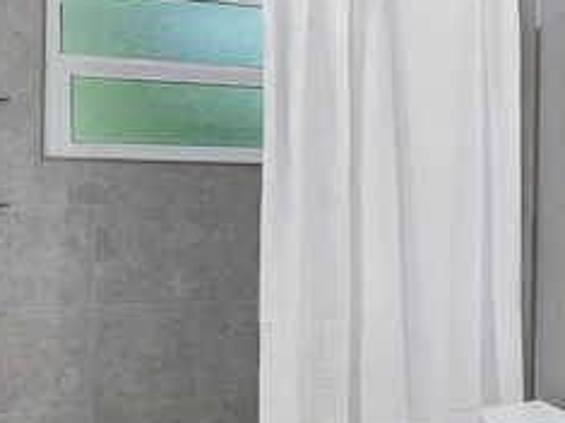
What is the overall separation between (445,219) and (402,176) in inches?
6.4

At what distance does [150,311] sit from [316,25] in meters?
1.21

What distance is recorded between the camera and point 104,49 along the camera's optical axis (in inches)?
110

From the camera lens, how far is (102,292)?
279cm

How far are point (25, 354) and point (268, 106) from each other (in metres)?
1.24

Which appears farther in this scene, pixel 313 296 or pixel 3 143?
pixel 3 143

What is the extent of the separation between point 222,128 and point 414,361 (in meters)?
1.17

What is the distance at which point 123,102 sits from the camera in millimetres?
2825

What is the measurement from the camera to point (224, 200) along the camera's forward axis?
9.42 ft

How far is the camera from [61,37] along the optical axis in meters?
2.75

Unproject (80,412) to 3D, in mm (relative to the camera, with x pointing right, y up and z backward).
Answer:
(-619, -640, -2781)

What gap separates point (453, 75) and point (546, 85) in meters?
0.27

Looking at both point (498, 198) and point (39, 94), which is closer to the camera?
point (498, 198)

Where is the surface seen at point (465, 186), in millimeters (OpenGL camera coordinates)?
(495, 68, -2128)

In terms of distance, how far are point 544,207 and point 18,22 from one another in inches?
67.2

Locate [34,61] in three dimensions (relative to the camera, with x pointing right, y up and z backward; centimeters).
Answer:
(-74, 47, -271)

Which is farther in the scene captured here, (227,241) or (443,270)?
(227,241)

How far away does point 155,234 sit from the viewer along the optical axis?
2.82 metres

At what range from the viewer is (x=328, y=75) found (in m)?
2.06

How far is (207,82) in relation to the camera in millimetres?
2896

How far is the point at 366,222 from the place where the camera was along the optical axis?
2078 mm
